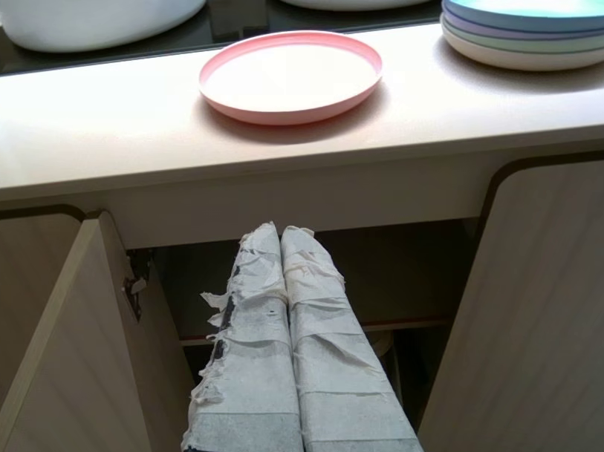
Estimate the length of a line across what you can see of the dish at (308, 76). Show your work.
True span ≈ 19.9 cm
Edges: (198, 85), (382, 71)
Span in the image = √((382 − 198)² + (85 − 71)²) = 185 px
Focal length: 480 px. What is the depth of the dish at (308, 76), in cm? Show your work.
Distance from the camera = focal length × true span ÷ span in the image = 480 × 19.9 ÷ 185 = 51.6 cm
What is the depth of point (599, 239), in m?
0.52
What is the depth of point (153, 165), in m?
0.45
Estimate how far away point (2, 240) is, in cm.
49.6
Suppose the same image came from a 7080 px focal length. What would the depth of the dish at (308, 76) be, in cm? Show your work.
Distance from the camera = focal length × true span ÷ span in the image = 7080 × 19.9 ÷ 185 = 761.6 cm
